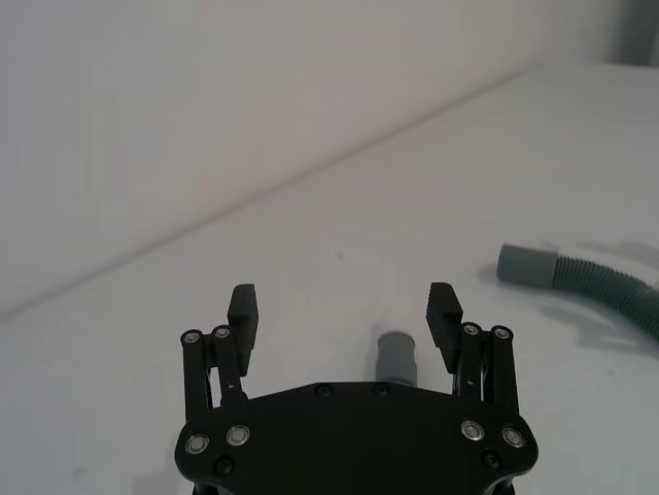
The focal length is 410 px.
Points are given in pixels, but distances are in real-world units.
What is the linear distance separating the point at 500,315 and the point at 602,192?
0.706 ft

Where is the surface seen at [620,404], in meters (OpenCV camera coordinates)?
(0.182, 0.097, 0.250)

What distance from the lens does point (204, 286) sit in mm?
429

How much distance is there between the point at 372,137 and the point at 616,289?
0.414 meters

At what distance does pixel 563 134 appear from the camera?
55.6 cm

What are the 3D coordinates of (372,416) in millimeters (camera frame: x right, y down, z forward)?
(11, 43, 104)

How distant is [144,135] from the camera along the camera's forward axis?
0.406m

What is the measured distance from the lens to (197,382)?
0.427ft

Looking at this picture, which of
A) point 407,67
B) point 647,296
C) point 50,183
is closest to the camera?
point 647,296

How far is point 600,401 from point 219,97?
1.420 ft

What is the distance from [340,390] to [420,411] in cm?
2.2

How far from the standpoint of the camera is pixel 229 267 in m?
0.444

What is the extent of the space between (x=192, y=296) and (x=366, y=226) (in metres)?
0.205

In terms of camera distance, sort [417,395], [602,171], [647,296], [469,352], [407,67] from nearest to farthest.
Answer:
[417,395]
[469,352]
[647,296]
[602,171]
[407,67]

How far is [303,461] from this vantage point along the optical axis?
0.093 m

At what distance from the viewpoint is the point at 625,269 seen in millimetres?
332

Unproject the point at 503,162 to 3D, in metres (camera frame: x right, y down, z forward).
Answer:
(0.227, -0.113, 0.525)

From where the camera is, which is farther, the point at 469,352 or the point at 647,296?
the point at 647,296

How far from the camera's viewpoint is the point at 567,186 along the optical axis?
0.453m

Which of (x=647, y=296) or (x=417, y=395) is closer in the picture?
(x=417, y=395)

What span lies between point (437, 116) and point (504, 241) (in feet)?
1.133

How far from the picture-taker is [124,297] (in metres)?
0.433

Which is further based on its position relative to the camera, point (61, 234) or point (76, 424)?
point (61, 234)
